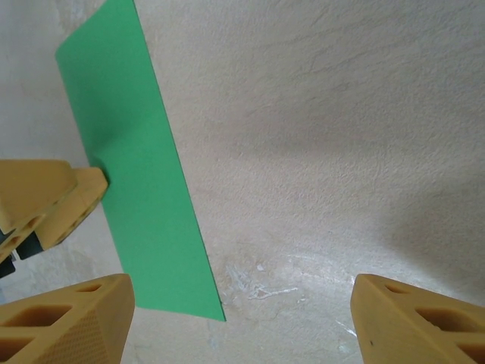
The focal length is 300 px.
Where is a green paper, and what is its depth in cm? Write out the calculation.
Location: (103, 60)
Opposite edges: (91, 17), (176, 311)
Size in pixels = √((176 - 91)² + (311 - 17)²) = 306 px
True size ≈ 19.8 cm
Distance from the camera = focal length · true size / size in pixels = 300 · 19.8 / 306 = 19.4 cm
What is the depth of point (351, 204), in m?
0.110
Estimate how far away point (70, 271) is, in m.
0.311
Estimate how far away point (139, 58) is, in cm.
16.6
